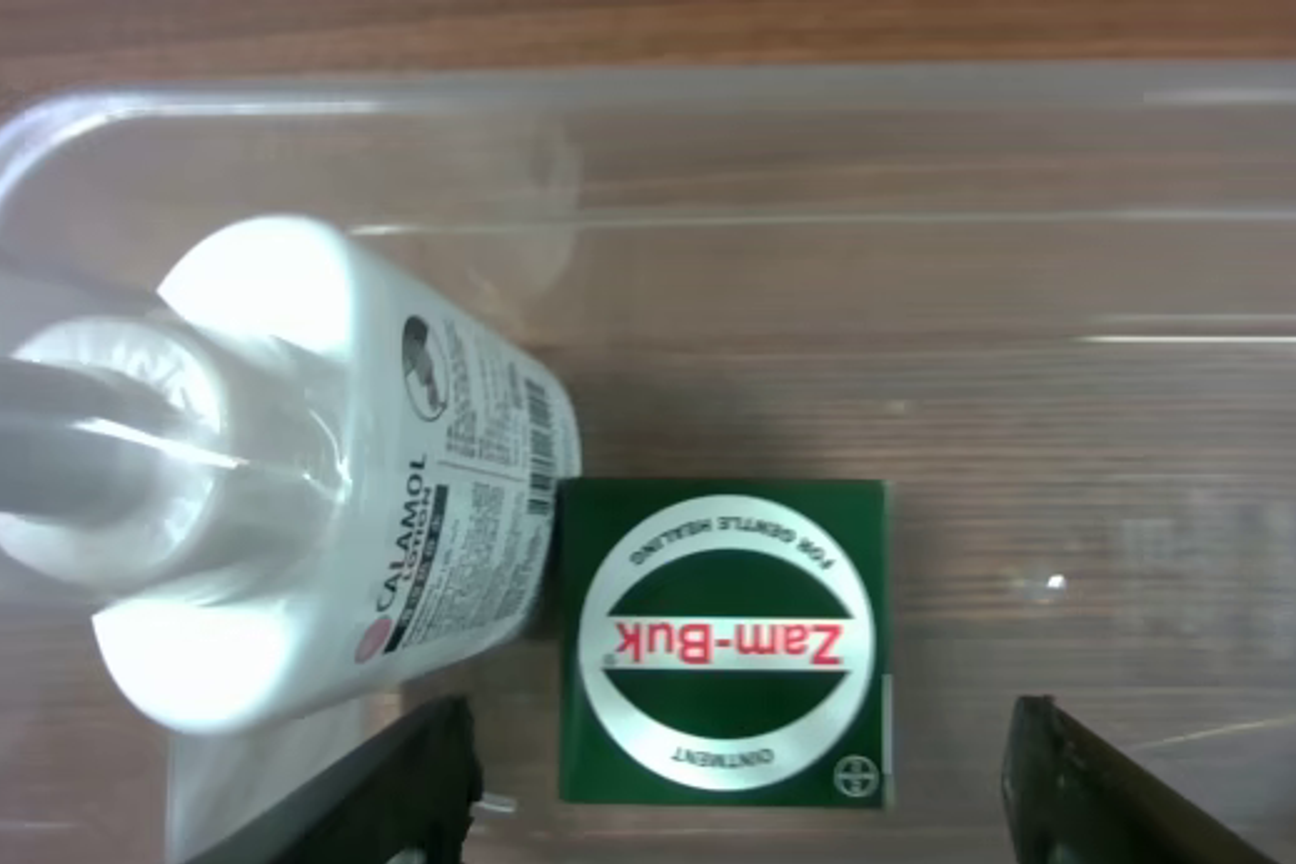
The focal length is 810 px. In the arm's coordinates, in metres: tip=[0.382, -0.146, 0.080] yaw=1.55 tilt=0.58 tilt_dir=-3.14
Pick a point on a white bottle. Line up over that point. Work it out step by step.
White bottle: at (285, 458)
Where the gripper would land: (745, 669)
Error right in the picture ≈ -0.046 m
Error up in the picture ≈ 0.031 m
Picture right, in the arm's axes = (cos(yaw), sin(yaw)) = (cos(1.55), sin(1.55)) = (0.021, 1.000)
Picture up, in the arm's axes = (-sin(yaw), cos(yaw)) = (-1.000, 0.021)
Move = error right × picture right + error up × picture up = -0.046 × (0.021, 1.000) + 0.031 × (-1.000, 0.021) = (-0.032, -0.045) m
New position = tip + move = (0.382, -0.146) + (-0.032, -0.045) = (0.350, -0.191) m
Length of the move = √((-0.032)² + (-0.045)²) = 0.055 m
Already lined up (within 0.02 m)? 0.055 ≥ 0.02, so no
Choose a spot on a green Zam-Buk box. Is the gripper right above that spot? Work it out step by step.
Green Zam-Buk box: at (725, 573)
Where the gripper would land: (745, 669)
Error right in the picture ≈ -0.004 m
Error up in the picture ≈ 0.018 m
Picture right, in the arm's axes = (cos(yaw), sin(yaw)) = (cos(1.55), sin(1.55)) = (0.021, 1.000)
Picture up, in the arm's axes = (-sin(yaw), cos(yaw)) = (-1.000, 0.021)
Move = error right × picture right + error up × picture up = -0.004 × (0.021, 1.000) + 0.018 × (-1.000, 0.021) = (-0.018, -0.004) m
New position = tip + move = (0.382, -0.146) + (-0.018, -0.004) = (0.364, -0.150) m
Length of the move = √((-0.018)² + (-0.004)²) = 0.018 m
Lined up (within 0.02 m)? 0.018 < 0.02, so yes
